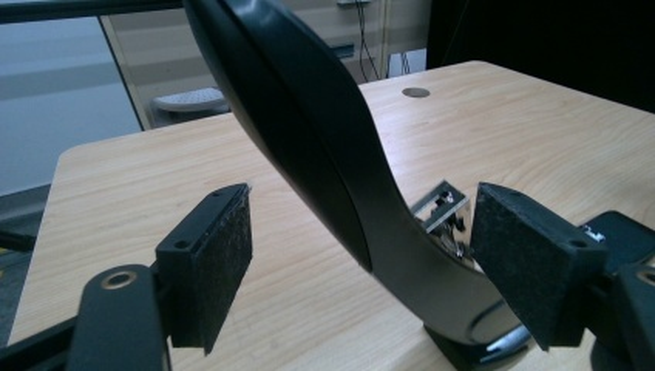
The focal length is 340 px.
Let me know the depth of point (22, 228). It's about 47.1 inches away.
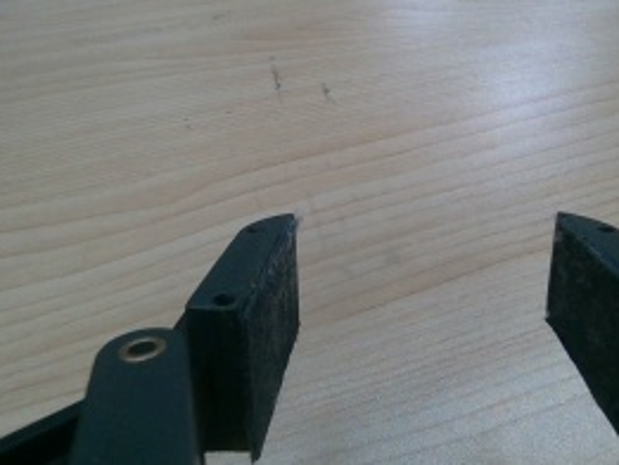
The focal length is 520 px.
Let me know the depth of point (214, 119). It's about 9.2 inches away.
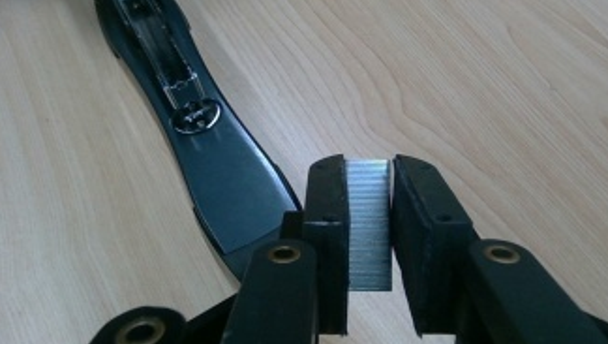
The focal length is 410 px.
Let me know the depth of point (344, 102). It's about 10.3 inches away.
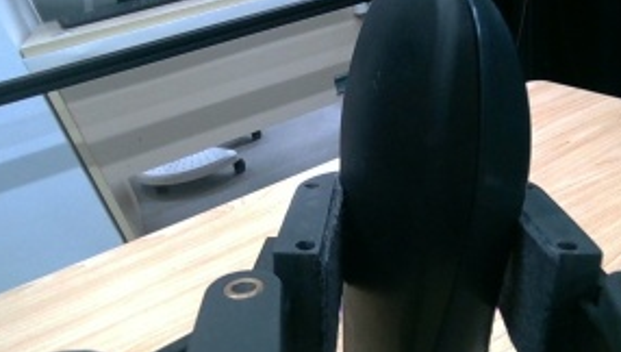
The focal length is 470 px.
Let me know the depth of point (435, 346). It's about 3.2 inches away.
